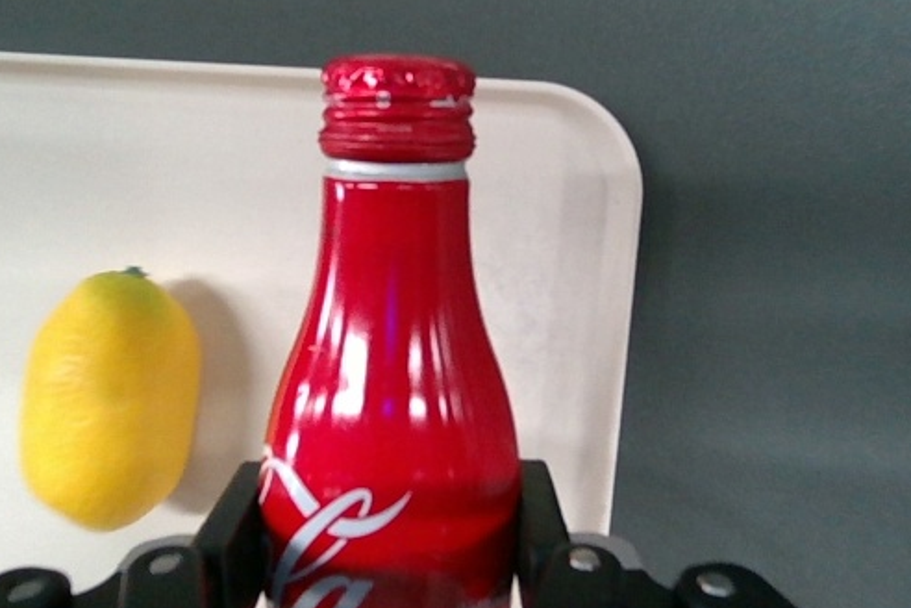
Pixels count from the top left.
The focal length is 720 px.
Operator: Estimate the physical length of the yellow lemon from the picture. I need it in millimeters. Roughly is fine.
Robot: 79 millimeters.
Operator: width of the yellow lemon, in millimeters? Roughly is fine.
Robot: 50 millimeters.
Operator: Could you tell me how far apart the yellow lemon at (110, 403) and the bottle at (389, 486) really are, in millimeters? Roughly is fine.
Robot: 123 millimeters.
